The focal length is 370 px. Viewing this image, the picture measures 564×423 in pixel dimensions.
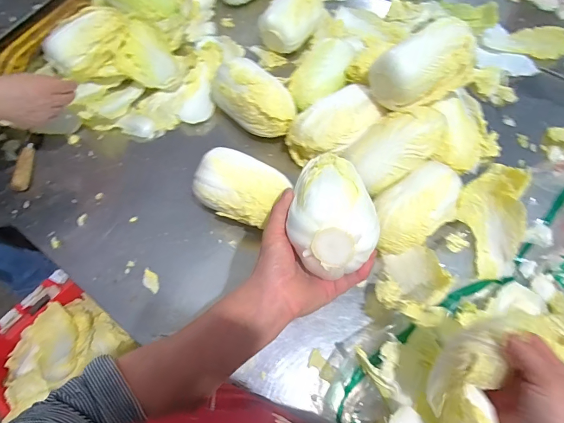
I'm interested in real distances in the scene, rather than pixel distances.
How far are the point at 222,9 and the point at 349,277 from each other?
821 mm

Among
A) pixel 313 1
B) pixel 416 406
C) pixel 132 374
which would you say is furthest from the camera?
pixel 313 1

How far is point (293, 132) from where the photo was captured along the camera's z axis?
64.9 cm

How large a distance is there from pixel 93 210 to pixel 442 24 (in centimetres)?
65.5

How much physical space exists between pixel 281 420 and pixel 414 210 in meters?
0.367

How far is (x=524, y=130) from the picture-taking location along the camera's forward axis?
72.9 centimetres

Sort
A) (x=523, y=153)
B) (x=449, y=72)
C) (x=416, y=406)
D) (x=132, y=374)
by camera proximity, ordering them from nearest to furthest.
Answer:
(x=132, y=374), (x=416, y=406), (x=449, y=72), (x=523, y=153)

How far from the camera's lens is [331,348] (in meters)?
0.533

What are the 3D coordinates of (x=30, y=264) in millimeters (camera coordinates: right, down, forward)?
(-827, 173, 1201)

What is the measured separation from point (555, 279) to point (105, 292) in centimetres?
70.4

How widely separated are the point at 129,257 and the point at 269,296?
0.364 metres

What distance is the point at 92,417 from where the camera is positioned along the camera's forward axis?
0.274 m

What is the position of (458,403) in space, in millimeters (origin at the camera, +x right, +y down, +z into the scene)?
(204, 222, 422)

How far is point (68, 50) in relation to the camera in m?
0.737

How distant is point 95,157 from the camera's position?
2.268 feet

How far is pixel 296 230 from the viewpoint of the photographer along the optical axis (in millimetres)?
341

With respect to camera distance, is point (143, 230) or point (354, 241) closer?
point (354, 241)

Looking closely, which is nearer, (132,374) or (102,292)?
(132,374)

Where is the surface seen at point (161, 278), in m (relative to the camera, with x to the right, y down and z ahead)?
(-0.193, 0.107, 0.585)

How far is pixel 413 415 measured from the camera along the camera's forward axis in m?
0.414

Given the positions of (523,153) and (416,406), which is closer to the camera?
(416,406)

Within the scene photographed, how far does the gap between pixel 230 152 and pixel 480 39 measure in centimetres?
66.8

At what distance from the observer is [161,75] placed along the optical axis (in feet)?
2.637
